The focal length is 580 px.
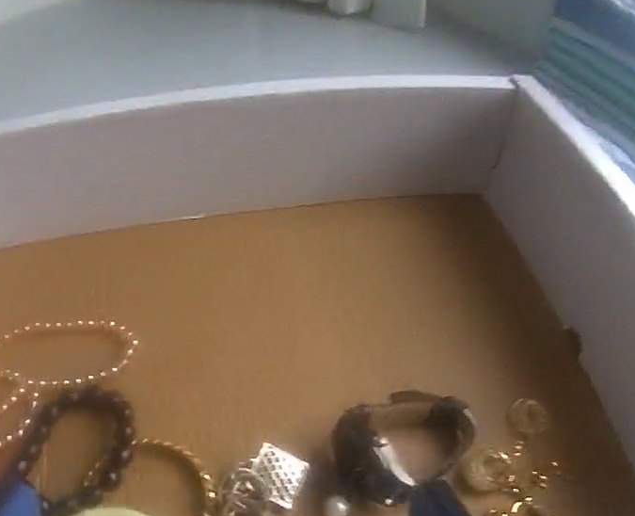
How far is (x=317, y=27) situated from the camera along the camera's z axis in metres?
0.65

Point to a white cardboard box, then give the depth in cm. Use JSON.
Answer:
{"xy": [195, 128], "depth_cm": 34.2}

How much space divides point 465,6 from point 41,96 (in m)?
0.51

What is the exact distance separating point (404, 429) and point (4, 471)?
0.680ft

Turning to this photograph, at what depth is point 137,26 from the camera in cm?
64.3

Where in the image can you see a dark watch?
(397, 439)

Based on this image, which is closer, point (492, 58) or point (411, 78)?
point (411, 78)

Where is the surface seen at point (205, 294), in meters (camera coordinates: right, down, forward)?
(-0.067, 0.021, 0.341)

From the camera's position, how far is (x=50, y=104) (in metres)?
0.52

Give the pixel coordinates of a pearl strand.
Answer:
[35,373]

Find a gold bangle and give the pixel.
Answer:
[176, 505]

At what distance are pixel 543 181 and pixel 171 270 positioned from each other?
9.61 inches

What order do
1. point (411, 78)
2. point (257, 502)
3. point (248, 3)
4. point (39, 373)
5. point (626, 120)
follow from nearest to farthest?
point (257, 502), point (39, 373), point (411, 78), point (626, 120), point (248, 3)

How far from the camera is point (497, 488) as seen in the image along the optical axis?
264 millimetres

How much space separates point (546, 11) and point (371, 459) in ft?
1.87

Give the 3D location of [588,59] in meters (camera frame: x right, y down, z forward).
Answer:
(0.310, -0.227, 0.577)

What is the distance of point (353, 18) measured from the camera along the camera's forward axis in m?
0.68

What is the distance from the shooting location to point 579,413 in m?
0.30

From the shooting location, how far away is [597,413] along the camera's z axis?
0.980ft

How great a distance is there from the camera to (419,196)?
16.48 inches
